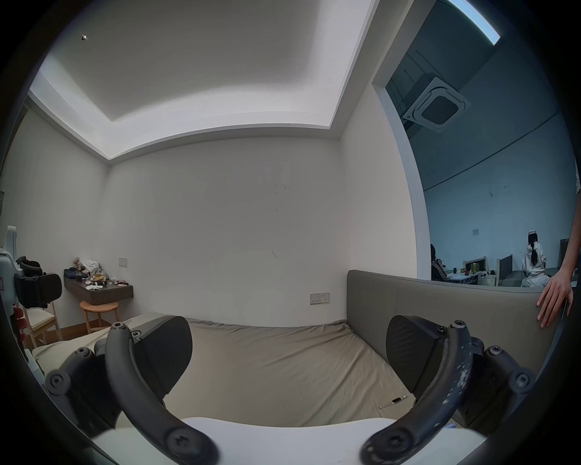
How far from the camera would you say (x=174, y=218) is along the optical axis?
4.779 feet

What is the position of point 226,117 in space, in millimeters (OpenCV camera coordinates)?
(-716, -1284, 1540)

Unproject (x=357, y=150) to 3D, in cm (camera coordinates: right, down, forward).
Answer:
(55.8, -69.4, 126.1)

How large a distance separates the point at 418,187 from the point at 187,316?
204.8cm

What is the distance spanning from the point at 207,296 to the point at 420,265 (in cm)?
160.4

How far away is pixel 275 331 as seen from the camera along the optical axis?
4.180 feet

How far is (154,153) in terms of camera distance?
155.6 centimetres

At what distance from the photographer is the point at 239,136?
1.61m

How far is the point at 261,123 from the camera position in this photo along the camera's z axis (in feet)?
4.89

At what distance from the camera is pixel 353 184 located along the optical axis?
140.2 centimetres

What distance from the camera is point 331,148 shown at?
5.437 ft

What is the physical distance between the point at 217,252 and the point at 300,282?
0.78 metres

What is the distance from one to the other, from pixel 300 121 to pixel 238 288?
1.74 meters

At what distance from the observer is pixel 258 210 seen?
1.51 meters

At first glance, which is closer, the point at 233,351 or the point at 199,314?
the point at 233,351

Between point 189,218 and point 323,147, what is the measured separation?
153.7 centimetres

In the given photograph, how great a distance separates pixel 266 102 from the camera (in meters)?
1.44

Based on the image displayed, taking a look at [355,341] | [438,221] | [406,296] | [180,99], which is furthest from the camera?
[438,221]

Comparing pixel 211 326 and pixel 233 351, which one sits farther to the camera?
pixel 211 326

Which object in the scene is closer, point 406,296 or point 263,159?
point 406,296

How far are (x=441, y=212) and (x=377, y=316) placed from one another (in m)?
5.25

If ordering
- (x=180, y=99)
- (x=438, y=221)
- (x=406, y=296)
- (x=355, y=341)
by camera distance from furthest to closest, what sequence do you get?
(x=438, y=221) > (x=180, y=99) > (x=355, y=341) > (x=406, y=296)

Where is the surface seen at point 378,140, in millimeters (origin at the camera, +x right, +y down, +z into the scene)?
(581, -616, 936)
